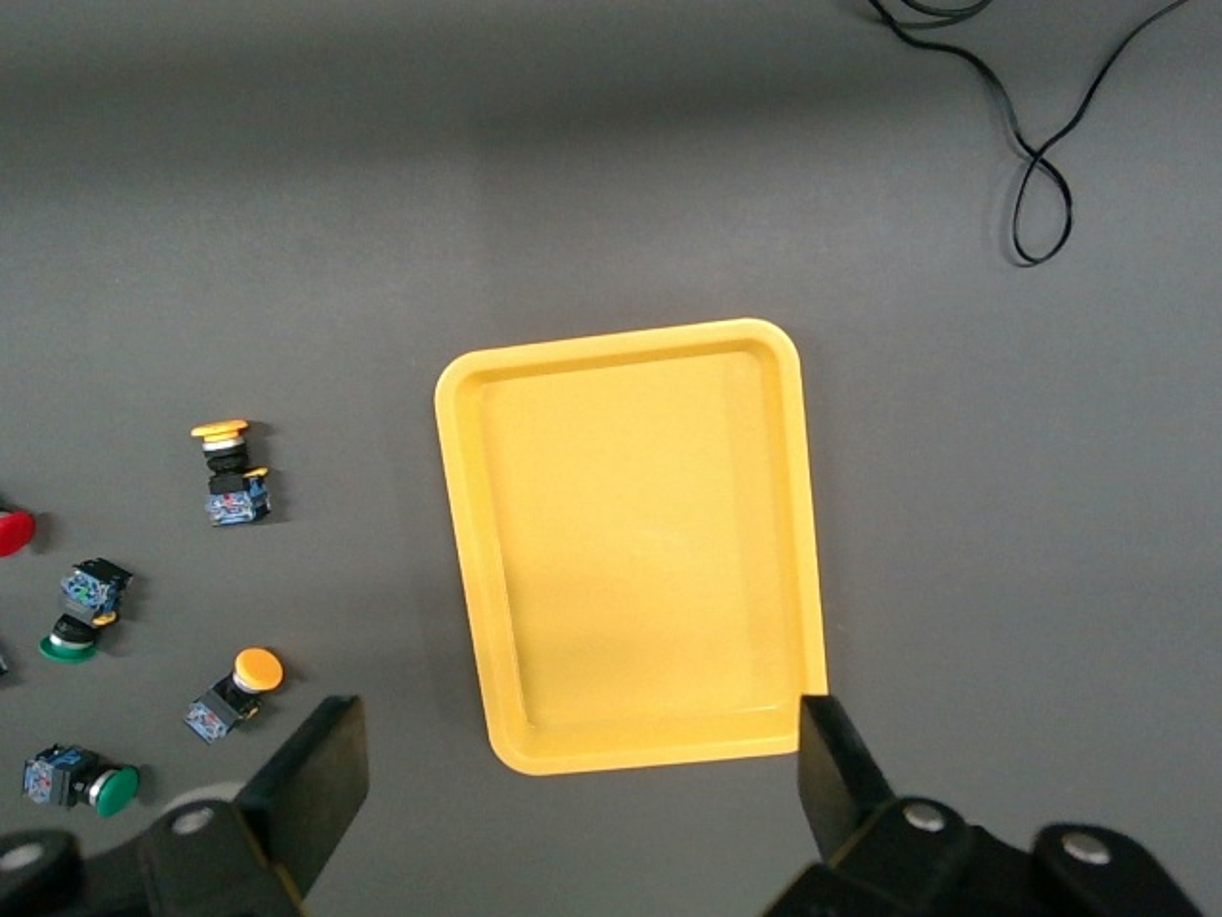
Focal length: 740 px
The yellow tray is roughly 0.266 m across.
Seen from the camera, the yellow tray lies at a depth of 0.554 m.
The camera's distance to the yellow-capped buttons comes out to 0.567 m.
